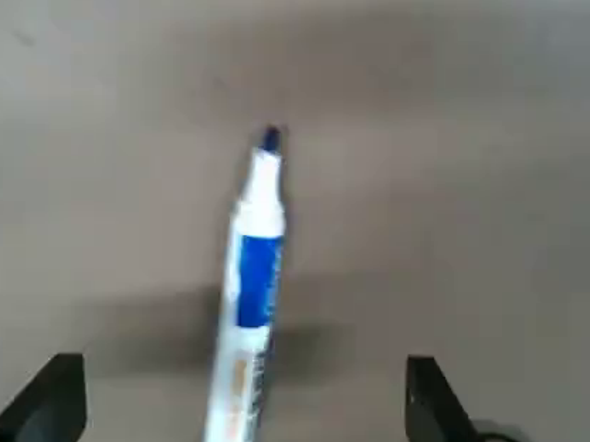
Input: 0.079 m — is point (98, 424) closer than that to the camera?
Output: No
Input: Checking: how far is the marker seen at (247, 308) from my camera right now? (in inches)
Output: About 6.5 in
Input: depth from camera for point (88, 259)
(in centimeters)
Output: About 17.1 cm
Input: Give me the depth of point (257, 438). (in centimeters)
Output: About 19.0 cm
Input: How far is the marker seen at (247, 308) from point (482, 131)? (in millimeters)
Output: About 89 mm
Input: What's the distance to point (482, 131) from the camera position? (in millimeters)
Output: About 166 mm
